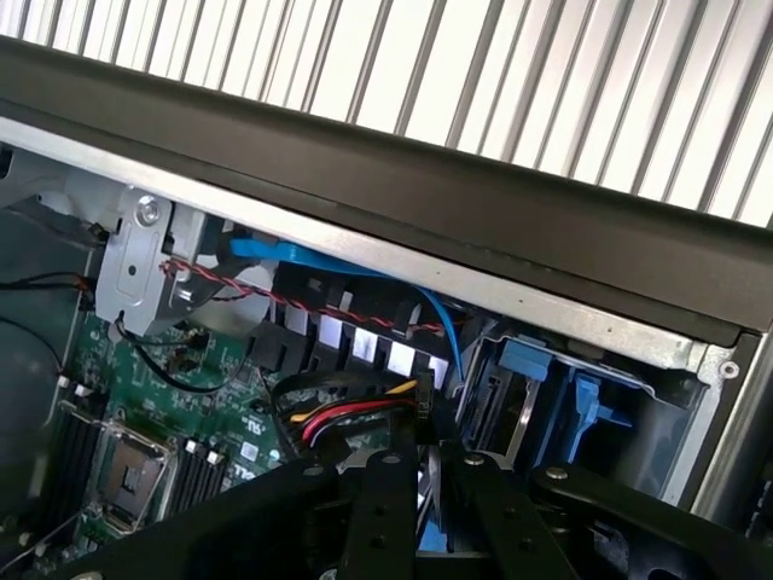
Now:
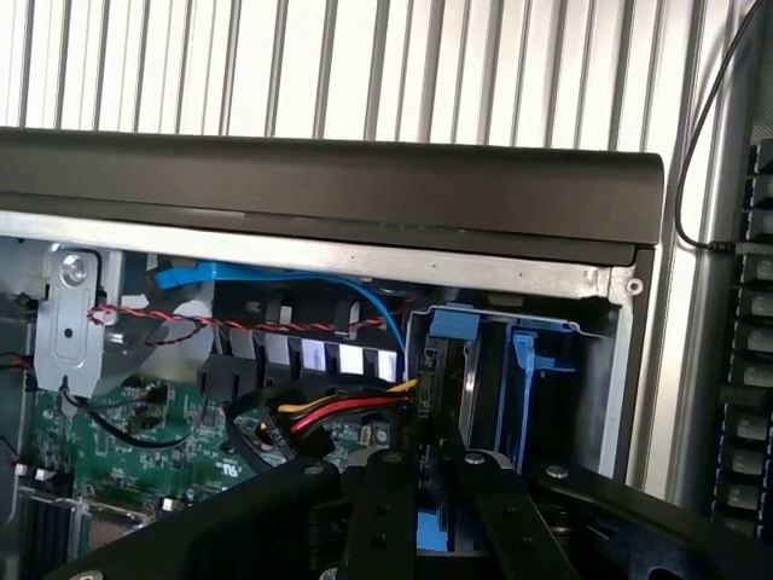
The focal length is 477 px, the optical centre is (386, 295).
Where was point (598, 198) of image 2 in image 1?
[712, 271]
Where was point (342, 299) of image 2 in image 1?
[406, 298]
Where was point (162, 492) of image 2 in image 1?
[186, 432]
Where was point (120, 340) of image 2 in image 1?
[188, 297]
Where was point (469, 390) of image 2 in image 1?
[523, 424]
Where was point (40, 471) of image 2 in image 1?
[80, 387]
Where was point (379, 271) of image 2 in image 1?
[463, 293]
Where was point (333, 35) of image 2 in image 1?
[441, 16]
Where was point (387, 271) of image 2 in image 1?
[470, 294]
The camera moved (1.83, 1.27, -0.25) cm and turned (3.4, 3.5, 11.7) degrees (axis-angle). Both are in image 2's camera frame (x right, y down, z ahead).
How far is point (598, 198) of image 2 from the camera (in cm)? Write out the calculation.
In image 1: (712, 271)
Lens distortion: small
With the camera's turn undone = (712, 271) rotated by (-3.4, -3.5, -11.7) degrees = (661, 240)
Parallax in x = 661 - 598 = 63 px
Pixels from centre = 661 - 386 = 275 px
Depth = (focal length × move right - pixels from centre × move ahead) / parallax = (477 × 1.83 - 275 × (-0.25)) / 63 = (872.91 - (-68.75)) / 63 = 941.66 / 63 = 14.9 cm
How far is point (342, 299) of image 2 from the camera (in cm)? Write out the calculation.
In image 1: (406, 298)
Lens distortion: small
With the camera's turn undone = (406, 298) rotated by (-3.4, -3.5, -11.7) degrees = (380, 325)
Parallax in x = 380 - 342 = 38 px
Pixels from centre = 380 - 386 = -6 px
Depth = (focal length × move right - pixels from centre × move ahead) / parallax = (477 × 1.83 - (-6) × (-0.25)) / 38 = (872.91 - 1.5) / 38 = 871.41 / 38 = 22.9 cm
